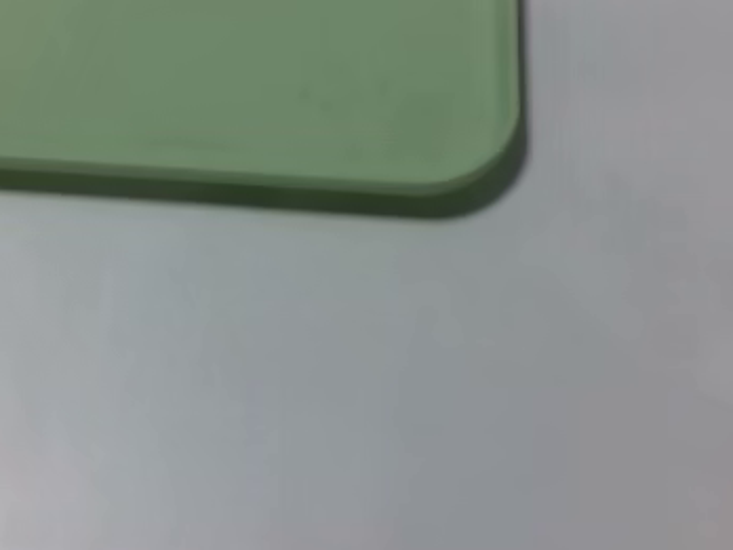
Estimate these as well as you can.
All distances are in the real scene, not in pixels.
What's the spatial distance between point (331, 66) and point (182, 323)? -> Close to 10.6 centimetres.
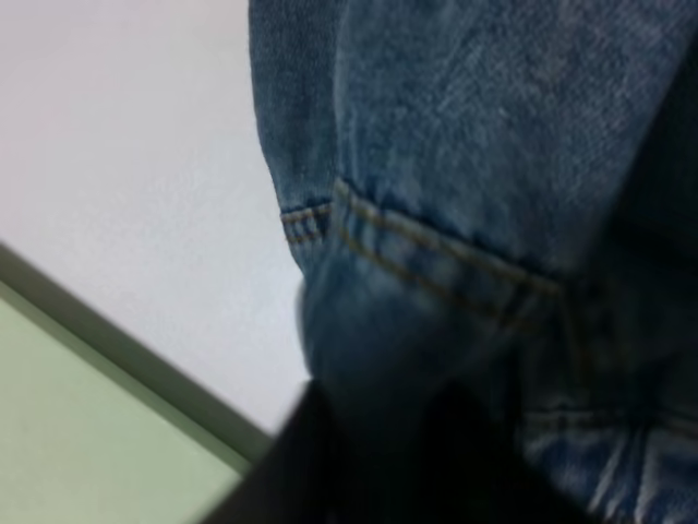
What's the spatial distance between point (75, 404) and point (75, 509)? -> Close to 4.6 centimetres.
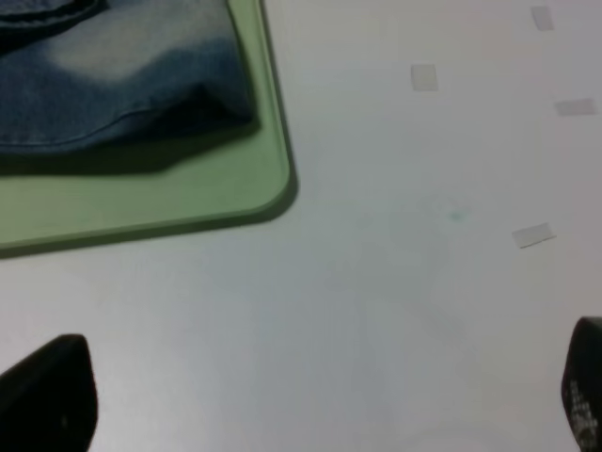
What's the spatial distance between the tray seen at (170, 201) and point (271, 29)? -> Close to 19.2 centimetres.
